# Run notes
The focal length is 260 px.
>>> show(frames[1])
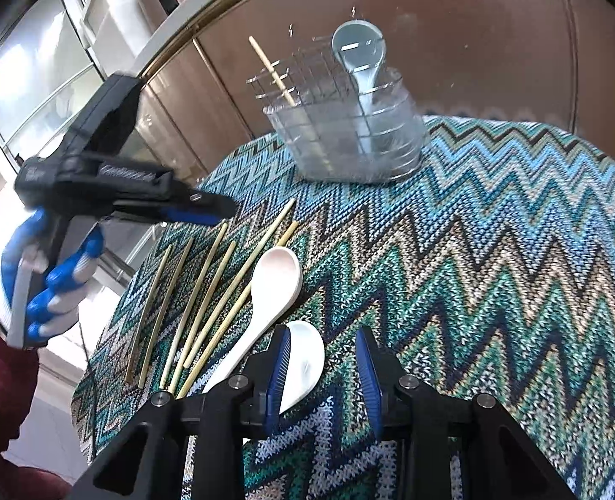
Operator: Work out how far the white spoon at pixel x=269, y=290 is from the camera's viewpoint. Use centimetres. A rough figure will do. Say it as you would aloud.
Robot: Twenty centimetres
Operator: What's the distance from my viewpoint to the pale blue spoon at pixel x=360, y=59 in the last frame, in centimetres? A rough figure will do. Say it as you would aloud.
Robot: Eighteen centimetres
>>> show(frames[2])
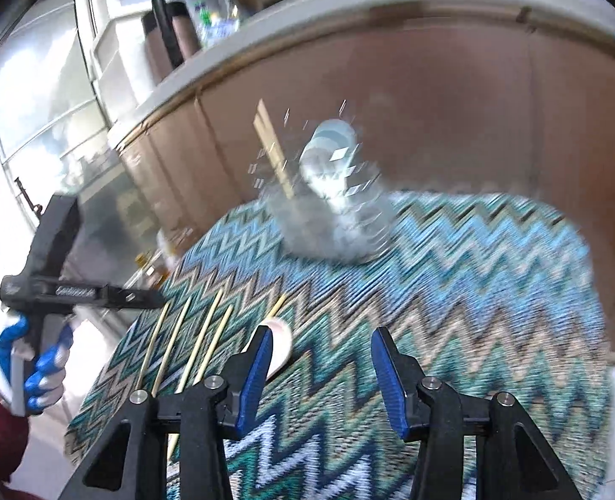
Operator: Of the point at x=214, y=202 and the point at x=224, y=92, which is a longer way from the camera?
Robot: The point at x=214, y=202
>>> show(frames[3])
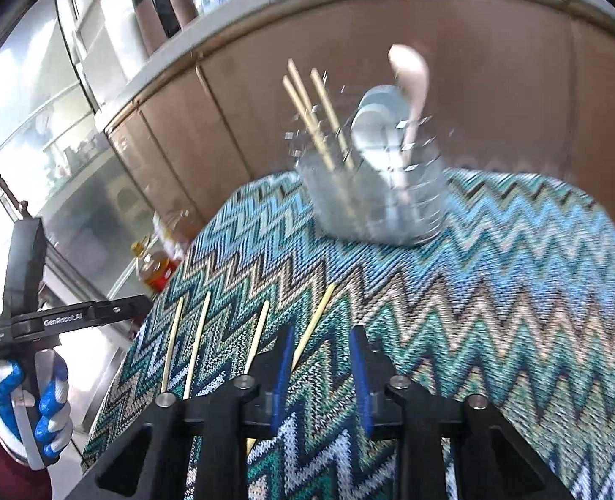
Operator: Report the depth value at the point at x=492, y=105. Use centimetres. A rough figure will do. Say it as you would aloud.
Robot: Twenty-three centimetres
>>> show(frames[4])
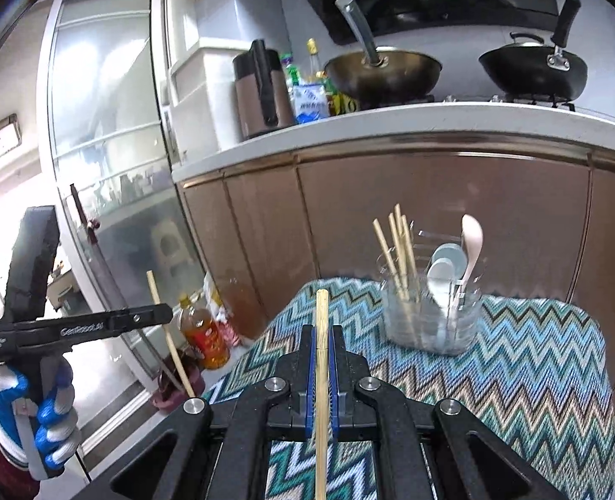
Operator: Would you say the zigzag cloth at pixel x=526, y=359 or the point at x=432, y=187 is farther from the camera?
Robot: The point at x=432, y=187
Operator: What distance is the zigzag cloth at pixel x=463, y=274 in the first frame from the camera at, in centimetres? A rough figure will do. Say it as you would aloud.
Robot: Fifteen centimetres
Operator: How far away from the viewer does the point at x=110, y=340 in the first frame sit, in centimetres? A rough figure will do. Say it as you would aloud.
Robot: Twenty-seven centimetres
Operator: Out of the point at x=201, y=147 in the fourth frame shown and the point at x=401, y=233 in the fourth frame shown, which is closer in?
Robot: The point at x=401, y=233 in the fourth frame shown
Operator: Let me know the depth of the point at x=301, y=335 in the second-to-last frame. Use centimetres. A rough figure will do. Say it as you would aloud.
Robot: Twenty-two centimetres
